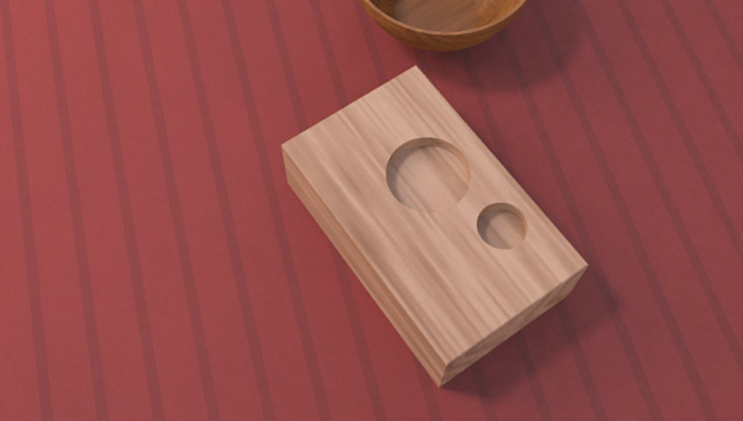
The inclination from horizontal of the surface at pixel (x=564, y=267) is 0 deg.
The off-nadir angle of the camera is 25 deg.
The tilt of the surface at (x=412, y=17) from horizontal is 0 deg.
